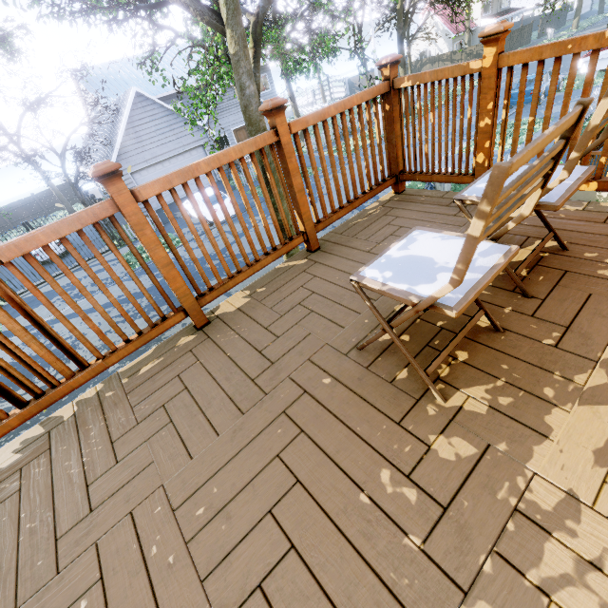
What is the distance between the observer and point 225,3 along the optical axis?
5727mm

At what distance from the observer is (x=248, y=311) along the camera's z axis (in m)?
2.15

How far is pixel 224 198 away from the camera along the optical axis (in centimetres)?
1623

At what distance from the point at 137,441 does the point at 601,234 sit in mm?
2827

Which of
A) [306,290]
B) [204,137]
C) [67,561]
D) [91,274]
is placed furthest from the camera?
[204,137]

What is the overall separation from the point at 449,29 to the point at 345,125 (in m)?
50.8

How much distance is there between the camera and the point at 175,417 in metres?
1.57

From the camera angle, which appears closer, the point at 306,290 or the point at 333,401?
the point at 333,401

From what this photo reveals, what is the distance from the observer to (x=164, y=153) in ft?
61.7

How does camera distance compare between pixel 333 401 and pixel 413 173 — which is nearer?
pixel 333 401

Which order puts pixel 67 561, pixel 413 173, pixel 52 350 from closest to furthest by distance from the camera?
pixel 67 561, pixel 413 173, pixel 52 350

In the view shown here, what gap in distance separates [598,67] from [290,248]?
385 inches

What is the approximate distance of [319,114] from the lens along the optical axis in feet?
7.12

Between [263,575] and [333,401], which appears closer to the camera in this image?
[263,575]

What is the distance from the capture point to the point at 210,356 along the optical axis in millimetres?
1873

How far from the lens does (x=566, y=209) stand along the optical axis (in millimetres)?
2078

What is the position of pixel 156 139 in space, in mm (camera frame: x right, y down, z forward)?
(-8884, -9912, 18281)

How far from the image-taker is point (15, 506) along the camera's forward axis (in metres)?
1.41

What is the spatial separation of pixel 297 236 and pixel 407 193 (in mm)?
1326

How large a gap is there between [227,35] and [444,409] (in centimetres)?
775

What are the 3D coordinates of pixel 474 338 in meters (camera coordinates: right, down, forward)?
(0.82, 0.17, 1.46)

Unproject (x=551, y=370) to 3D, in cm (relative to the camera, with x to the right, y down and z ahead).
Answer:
(101, 27, 124)

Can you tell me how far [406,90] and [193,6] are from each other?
599cm
